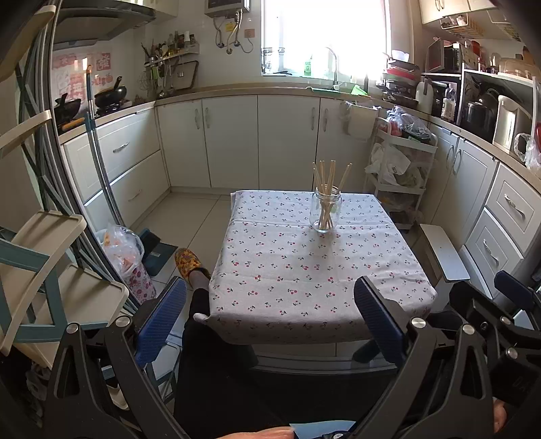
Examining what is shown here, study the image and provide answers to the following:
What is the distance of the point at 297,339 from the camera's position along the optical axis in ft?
1.193

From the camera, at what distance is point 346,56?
1.282m

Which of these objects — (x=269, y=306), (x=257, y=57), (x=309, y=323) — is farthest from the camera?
(x=257, y=57)

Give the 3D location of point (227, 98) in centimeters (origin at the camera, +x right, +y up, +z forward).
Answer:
(-26.1, 75.1, 112.1)

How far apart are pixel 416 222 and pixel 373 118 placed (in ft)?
2.393

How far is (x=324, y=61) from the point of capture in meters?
1.344

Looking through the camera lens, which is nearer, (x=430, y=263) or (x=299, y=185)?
(x=430, y=263)

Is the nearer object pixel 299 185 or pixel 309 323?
pixel 309 323

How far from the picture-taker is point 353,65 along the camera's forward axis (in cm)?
132.1

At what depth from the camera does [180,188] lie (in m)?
1.572

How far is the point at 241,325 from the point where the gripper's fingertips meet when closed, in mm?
283

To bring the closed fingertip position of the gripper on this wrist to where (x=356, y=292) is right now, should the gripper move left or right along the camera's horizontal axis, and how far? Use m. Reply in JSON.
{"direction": "right", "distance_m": 0.050}

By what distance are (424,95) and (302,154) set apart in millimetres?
1011

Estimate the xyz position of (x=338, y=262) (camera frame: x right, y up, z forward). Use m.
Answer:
(0.168, -0.104, 0.483)

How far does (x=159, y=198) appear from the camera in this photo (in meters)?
1.446

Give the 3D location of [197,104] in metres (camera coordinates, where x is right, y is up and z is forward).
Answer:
(-0.463, 0.754, 1.153)

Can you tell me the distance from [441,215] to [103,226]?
1.923m

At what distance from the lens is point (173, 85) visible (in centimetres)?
138.4

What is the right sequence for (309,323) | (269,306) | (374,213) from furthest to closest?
(374,213) → (269,306) → (309,323)

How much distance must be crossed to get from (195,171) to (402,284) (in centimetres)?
146.0

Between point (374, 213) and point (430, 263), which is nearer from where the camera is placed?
point (374, 213)

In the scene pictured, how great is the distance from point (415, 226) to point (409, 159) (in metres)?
0.469

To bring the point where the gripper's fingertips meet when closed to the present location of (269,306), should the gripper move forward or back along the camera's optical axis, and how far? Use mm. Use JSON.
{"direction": "forward", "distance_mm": 251}

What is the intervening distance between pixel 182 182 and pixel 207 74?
0.991 metres

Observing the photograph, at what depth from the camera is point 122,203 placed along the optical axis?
3.415 feet

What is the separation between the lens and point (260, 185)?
4.823 ft

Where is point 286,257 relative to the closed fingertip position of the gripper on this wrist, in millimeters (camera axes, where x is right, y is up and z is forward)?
(42, -55, 369)
